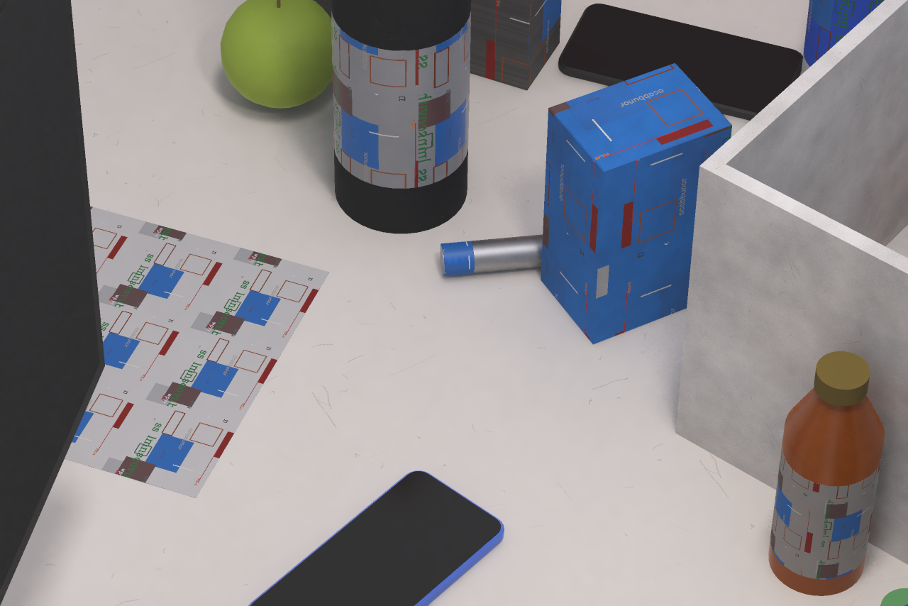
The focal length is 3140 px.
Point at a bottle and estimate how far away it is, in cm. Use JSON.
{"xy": [827, 480], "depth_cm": 176.4}
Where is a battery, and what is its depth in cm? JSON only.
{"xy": [491, 255], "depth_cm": 201.0}
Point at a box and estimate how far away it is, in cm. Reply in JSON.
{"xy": [626, 199], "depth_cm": 190.2}
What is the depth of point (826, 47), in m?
2.088
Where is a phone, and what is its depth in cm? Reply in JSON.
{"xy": [696, 50], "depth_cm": 217.4}
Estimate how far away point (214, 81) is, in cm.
215.7
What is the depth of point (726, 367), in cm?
185.7
